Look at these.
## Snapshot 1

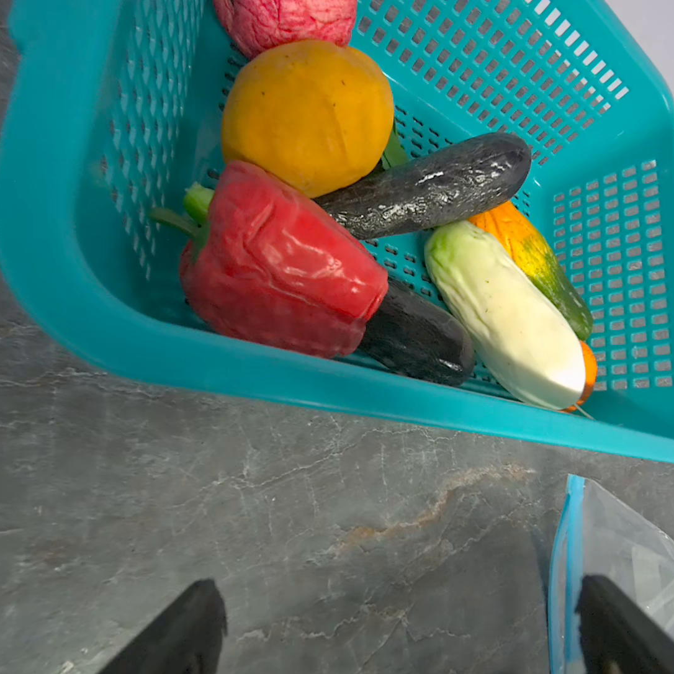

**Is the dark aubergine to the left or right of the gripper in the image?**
Right

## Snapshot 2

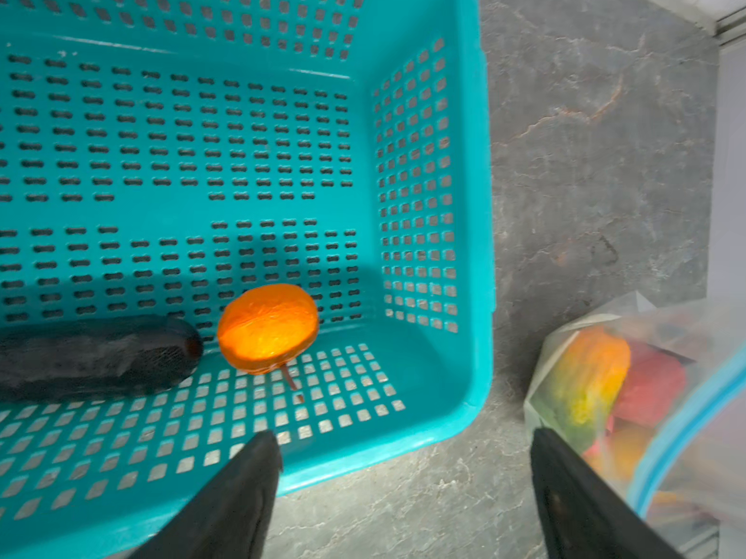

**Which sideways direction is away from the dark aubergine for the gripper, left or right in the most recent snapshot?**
Right

